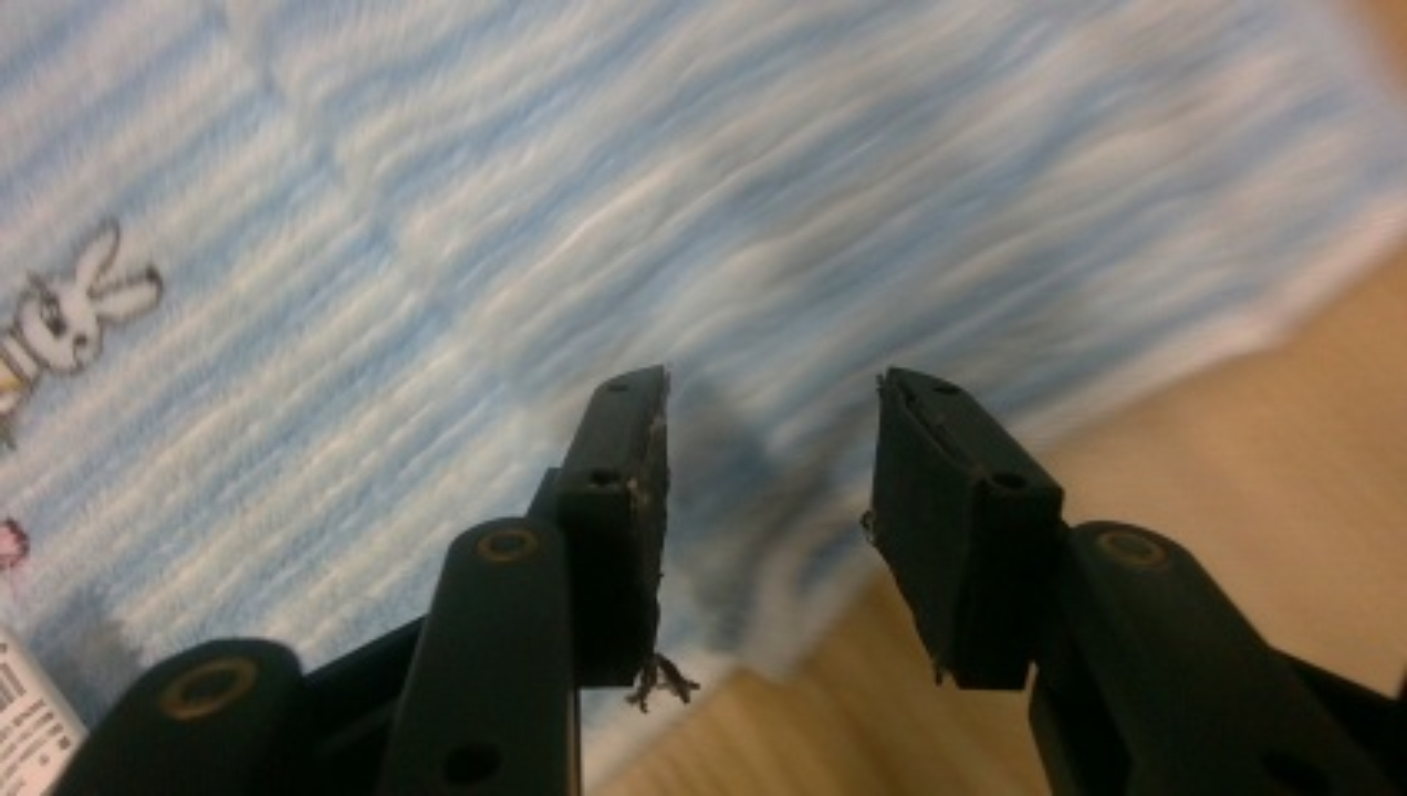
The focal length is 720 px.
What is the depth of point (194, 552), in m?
0.132
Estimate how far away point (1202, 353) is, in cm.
13.0
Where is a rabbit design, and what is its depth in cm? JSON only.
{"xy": [74, 306], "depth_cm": 13.5}
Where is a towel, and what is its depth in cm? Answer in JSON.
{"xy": [665, 200], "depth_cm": 13.4}
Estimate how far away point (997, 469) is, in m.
0.074
